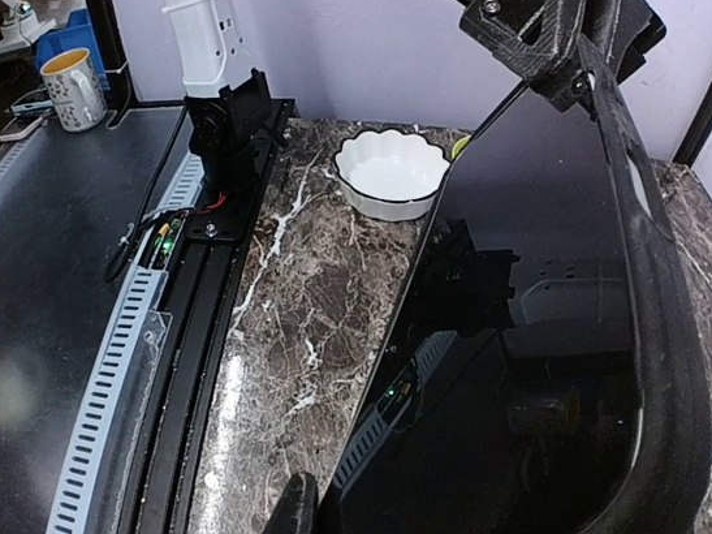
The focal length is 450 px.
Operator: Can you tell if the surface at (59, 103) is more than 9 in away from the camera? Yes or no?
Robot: yes
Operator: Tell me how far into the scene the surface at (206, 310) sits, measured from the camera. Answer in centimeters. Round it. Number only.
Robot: 42
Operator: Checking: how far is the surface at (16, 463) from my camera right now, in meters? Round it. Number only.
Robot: 0.30
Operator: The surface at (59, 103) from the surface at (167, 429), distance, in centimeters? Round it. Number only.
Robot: 55
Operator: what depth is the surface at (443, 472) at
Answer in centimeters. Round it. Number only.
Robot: 7
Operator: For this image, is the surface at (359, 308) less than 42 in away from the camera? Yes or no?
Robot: yes
